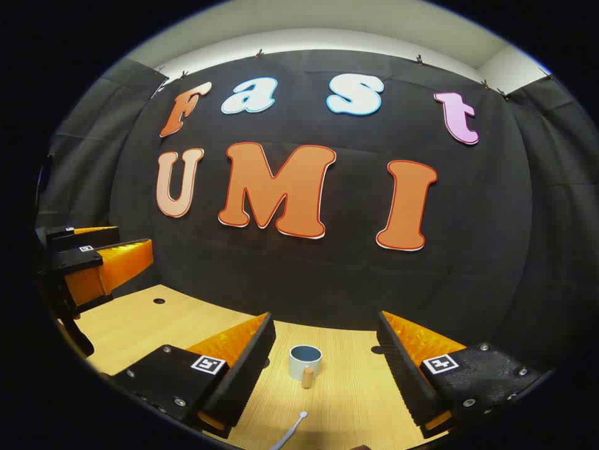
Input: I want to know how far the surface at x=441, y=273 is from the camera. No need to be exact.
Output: around 20 inches
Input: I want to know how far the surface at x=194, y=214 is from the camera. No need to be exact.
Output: around 25 inches
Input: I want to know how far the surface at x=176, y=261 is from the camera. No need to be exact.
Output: around 26 inches
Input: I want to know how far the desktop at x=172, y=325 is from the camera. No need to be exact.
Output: around 18 inches
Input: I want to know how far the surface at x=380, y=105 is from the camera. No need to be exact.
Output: around 20 inches
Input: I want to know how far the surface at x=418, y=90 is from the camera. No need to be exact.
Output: around 19 inches
